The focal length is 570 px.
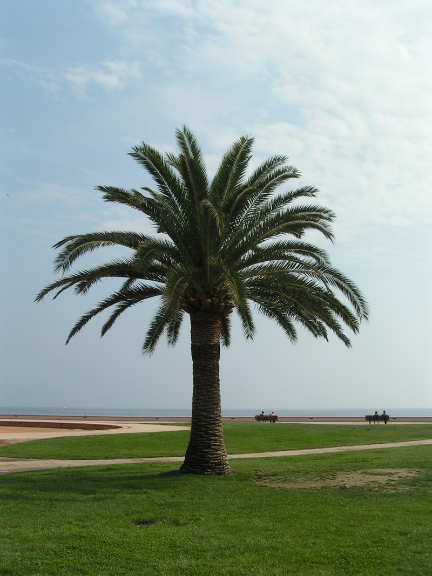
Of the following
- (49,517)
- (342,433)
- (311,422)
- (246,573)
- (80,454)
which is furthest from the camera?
(311,422)

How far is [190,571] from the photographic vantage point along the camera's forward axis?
724 centimetres

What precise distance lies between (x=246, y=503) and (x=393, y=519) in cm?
285

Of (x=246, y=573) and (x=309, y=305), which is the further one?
(x=309, y=305)

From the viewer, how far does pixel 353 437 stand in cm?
2716

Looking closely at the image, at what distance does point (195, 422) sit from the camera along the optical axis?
15.1 m

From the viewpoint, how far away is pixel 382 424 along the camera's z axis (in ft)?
125

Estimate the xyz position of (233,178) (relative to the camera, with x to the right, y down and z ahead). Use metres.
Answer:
(0.47, -2.96, 15.30)

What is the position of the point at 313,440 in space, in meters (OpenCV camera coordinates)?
(4.43, 6.93, 25.83)

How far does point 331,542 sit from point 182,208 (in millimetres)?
9198

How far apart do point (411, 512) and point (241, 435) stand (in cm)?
1726

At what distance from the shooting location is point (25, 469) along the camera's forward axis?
16.6 metres

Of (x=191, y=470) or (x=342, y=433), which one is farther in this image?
(x=342, y=433)

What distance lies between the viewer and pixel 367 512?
10.1 meters

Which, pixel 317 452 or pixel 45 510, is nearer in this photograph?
pixel 45 510

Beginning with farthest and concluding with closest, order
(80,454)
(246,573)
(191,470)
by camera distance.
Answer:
1. (80,454)
2. (191,470)
3. (246,573)

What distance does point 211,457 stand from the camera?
14656 millimetres

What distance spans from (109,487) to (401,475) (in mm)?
7071

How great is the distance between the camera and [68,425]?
34.3 metres

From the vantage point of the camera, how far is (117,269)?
15.4m

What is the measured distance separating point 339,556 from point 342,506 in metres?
2.88

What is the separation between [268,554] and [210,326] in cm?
797

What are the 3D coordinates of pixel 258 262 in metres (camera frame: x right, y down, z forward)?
(1.14, -0.68, 15.29)
